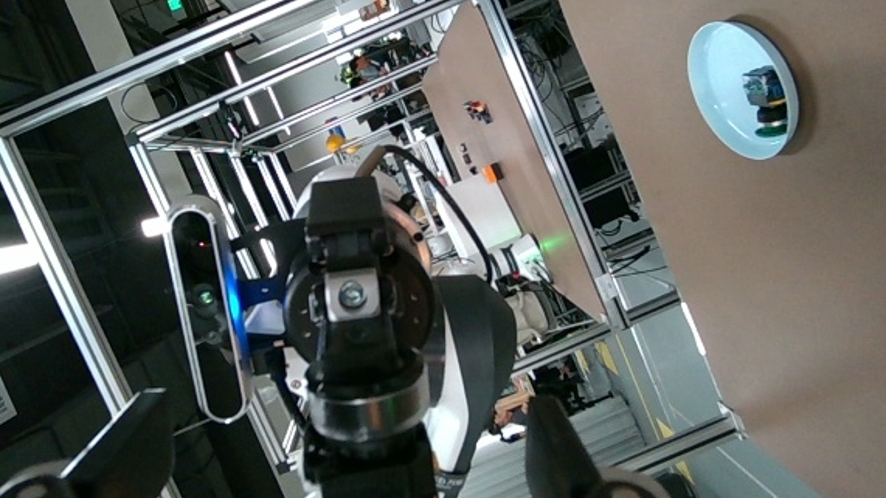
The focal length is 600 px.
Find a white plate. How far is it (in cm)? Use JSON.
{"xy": [725, 48], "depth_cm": 75.0}
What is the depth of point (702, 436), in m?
1.26
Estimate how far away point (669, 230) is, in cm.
117.4
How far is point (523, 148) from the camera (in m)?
2.08
